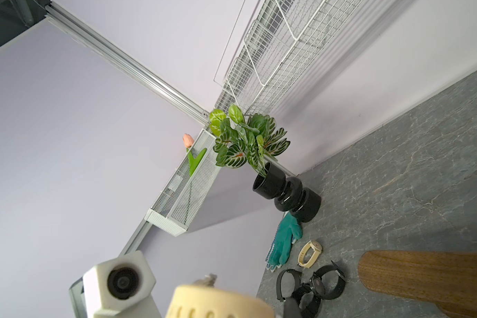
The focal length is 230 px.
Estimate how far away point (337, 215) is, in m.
0.57
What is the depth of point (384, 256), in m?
0.29
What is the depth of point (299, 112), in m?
0.70
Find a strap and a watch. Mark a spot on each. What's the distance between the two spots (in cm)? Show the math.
Strap: pixel (313, 244), depth ≈ 54.8 cm
Watch: pixel (318, 289), depth ≈ 46.2 cm
Gap across the image ≈ 6.2 cm
Depth gap = 54.8 - 46.2 = 8.6 cm
Straight-line distance = sqrt(gap across the image^2 + depth gap^2) = sqrt(6.2^2 + 8.6^2) = 10.6 cm
